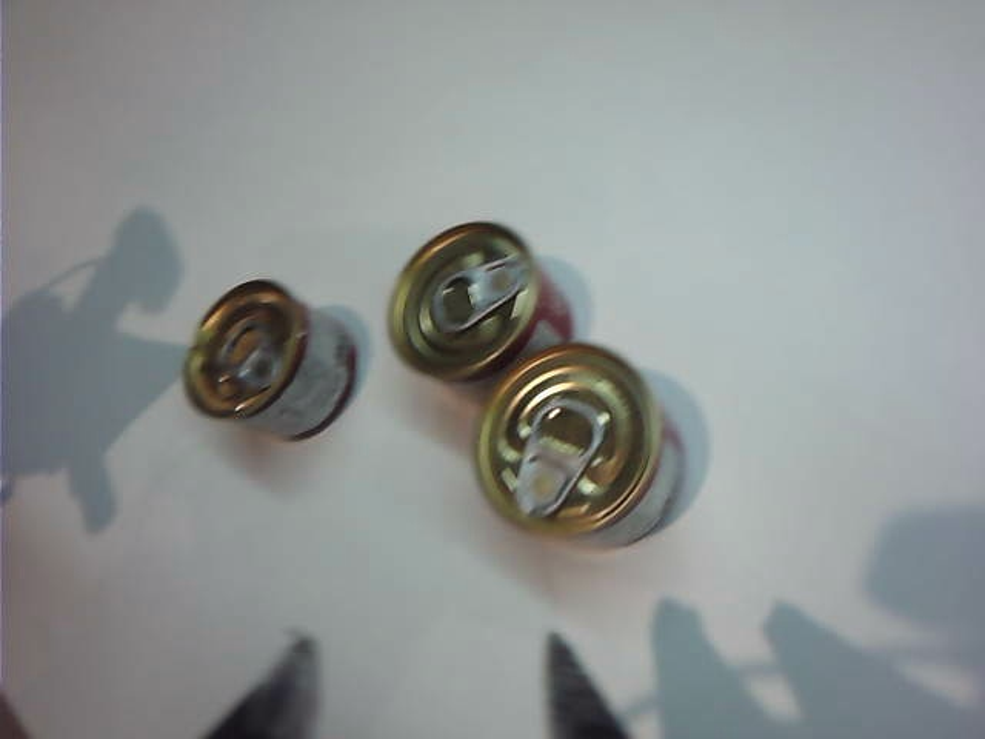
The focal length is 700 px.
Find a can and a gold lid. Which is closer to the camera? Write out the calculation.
Can: pixel (268, 362), depth ≈ 25.5 cm
Gold lid: pixel (570, 442), depth ≈ 19.3 cm
Comparison: 19.3 < 25.5
Answer: gold lid
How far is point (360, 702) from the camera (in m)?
0.234
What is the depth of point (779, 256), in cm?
22.3
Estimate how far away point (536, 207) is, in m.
0.272
